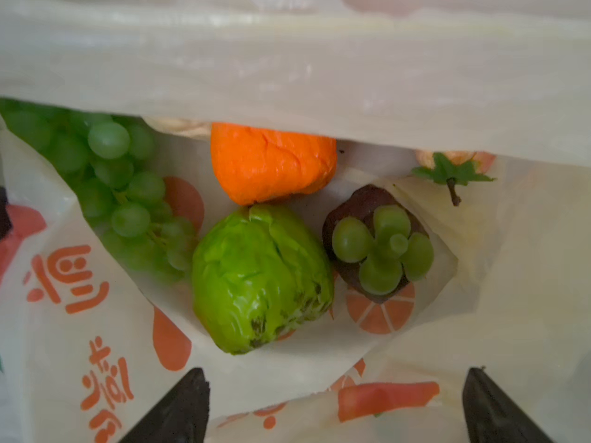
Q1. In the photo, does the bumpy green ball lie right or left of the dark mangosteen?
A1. left

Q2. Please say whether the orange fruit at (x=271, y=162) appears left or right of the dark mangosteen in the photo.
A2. left

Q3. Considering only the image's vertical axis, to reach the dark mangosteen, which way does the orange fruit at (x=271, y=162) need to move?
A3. down

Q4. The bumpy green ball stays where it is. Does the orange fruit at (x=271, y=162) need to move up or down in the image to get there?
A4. down

